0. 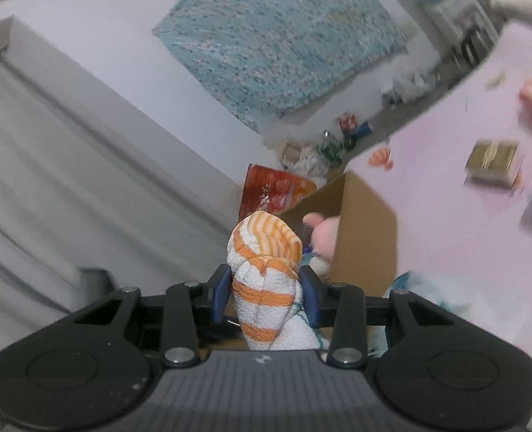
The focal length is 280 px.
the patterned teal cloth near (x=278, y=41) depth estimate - 4.6 ft
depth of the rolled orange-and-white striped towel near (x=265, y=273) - 0.4 ft
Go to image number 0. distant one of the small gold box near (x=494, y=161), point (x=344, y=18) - point (x=344, y=18)
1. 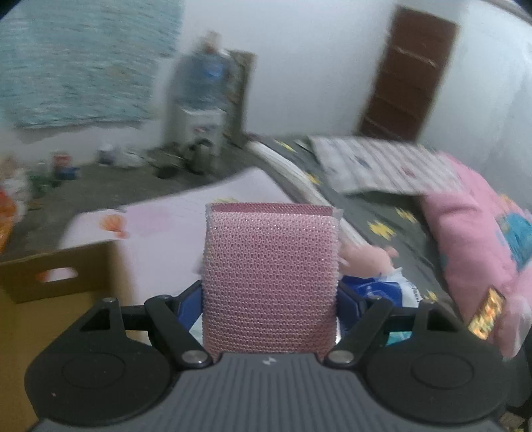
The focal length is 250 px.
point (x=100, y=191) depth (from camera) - 4.0 ft
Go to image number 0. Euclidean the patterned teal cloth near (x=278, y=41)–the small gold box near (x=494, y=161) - 4.8 ft
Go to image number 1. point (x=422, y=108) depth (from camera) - 6.6 ft
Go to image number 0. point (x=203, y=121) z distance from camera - 6.0 ft
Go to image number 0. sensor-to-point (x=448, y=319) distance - 0.2 ft
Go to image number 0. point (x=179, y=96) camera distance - 5.7 ft
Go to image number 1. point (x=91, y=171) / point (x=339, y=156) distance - 5.0 ft
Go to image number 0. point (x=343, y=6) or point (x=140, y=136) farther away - point (x=140, y=136)
